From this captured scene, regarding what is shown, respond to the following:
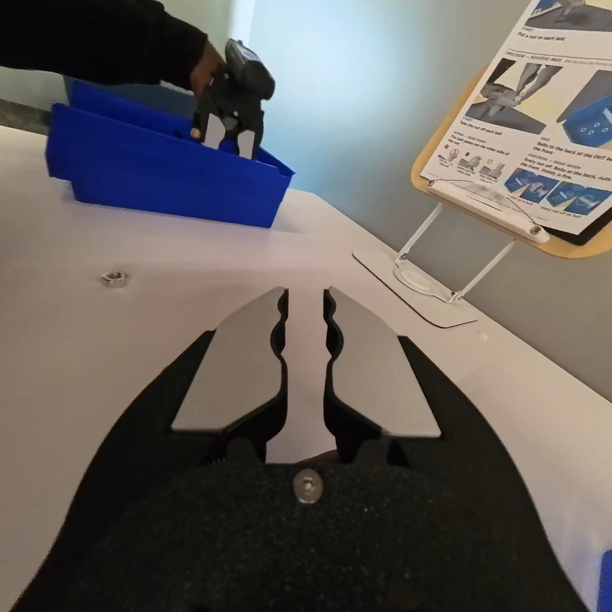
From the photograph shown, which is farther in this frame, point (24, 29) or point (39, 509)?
point (24, 29)

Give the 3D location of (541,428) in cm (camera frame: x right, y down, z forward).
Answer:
(25.6, 13.4, 27.9)

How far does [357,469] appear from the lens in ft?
0.166

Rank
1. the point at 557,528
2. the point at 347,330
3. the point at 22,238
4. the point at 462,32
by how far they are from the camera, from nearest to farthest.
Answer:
1. the point at 347,330
2. the point at 557,528
3. the point at 22,238
4. the point at 462,32

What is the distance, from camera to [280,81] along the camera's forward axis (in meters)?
0.899

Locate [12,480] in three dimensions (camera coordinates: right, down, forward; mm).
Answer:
(-135, 80, 118)

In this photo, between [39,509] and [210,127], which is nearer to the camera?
[39,509]

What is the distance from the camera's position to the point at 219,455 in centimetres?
6.3

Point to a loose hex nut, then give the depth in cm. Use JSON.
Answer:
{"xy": [113, 279], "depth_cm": 23.3}

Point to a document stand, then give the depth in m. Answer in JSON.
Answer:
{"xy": [430, 291], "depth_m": 0.470}

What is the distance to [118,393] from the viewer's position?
16.2 centimetres

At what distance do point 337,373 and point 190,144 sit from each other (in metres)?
0.354

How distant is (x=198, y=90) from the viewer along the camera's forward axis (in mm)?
374

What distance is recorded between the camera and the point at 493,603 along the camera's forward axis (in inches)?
1.44

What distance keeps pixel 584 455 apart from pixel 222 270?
0.441 m

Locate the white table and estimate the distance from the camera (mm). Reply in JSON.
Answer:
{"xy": [165, 331], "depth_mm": 211}

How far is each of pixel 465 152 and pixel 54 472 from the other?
61.5 centimetres

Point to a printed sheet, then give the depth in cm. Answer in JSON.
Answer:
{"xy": [529, 132], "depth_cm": 38.3}

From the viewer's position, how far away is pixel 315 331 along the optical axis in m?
0.278

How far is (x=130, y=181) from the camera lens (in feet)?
1.041

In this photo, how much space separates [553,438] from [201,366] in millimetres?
374
